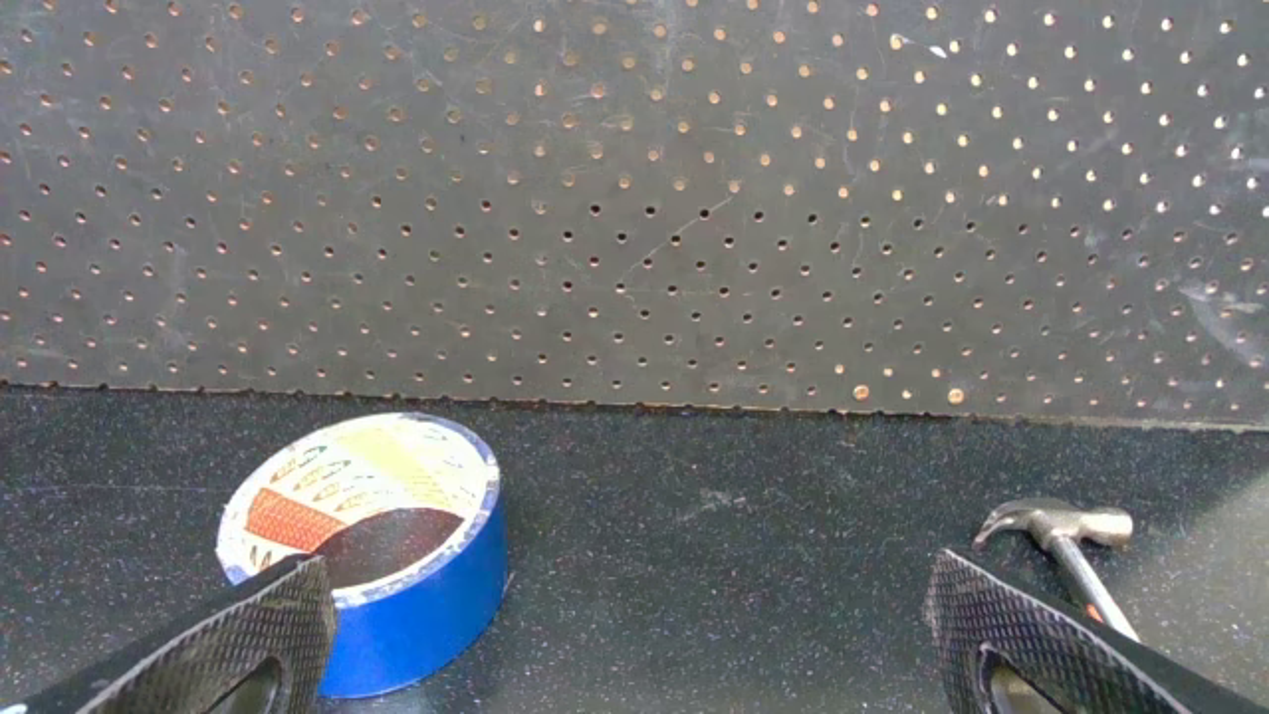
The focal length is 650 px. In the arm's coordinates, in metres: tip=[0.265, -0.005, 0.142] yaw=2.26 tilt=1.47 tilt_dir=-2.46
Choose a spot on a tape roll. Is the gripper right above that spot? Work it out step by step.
Tape roll: pixel (377, 492)
Spot straight below the gripper: below the picture
Offset right in the picture ≈ -0.102 m
Offset up in the picture ≈ 0.126 m
Picture right, in the arm's axes = (cos(yaw), sin(yaw)) = (cos(2.26), sin(2.26)) = (-0.636, 0.772)
Picture up, in the arm's axes = (-sin(yaw), cos(yaw)) = (-0.772, -0.636)
Move = offset right × picture right + offset up × picture up = -0.102 × (-0.636, 0.772) + 0.126 × (-0.772, -0.636) = (-0.032, -0.159) m
Goal = tip + move = (0.265, -0.005) + (-0.032, -0.159) = (0.233, -0.164) m
Length of the move = √((-0.032)² + (-0.159)²) = 0.162 m
Lined up (within 0.02 m)? 0.162 ≥ 0.02, so no
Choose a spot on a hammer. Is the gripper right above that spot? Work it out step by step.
Hammer: pixel (1051, 518)
Spot straight below the gripper: below the picture
Offset right in the picture ≈ 0.181 m
Offset up in the picture ≈ 0.127 m
Picture right, in the arm's axes = (cos(yaw), sin(yaw)) = (cos(2.26), sin(2.26)) = (-0.636, 0.772)
Picture up, in the arm's axes = (-sin(yaw), cos(yaw)) = (-0.772, -0.636)
Move = offset right × picture right + offset up × picture up = 0.181 × (-0.636, 0.772) + 0.127 × (-0.772, -0.636) = (-0.213, 0.059) m
Goal = tip + move = (0.265, -0.005) + (-0.213, 0.059) = (0.052, 0.054) m
Length of the move = √((-0.213)² + 0.059²) = 0.221 m
Lined up (within 0.02 m)? 0.221 ≥ 0.02, so no
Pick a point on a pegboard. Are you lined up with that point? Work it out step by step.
Pegboard: pixel (861, 207)
Spot straight below the gripper: below the picture
Offset right in the picture ≈ 0.104 m
Offset up in the picture ≈ 0.229 m
Picture right, in the arm's axes = (cos(yaw), sin(yaw)) = (cos(2.26), sin(2.26)) = (-0.636, 0.772)
Picture up, in the arm's axes = (-sin(yaw), cos(yaw)) = (-0.772, -0.636)
Move = offset right × picture right + offset up × picture up = 0.104 × (-0.636, 0.772) + 0.229 × (-0.772, -0.636) = (-0.243, -0.065) m
Goal = tip + move = (0.265, -0.005) + (-0.243, -0.065) = (0.022, -0.070) m
Length of the move = √((-0.243)² + (-0.065)²) = 0.252 m
Lined up (within 0.02 m)? 0.252 ≥ 0.02, so no
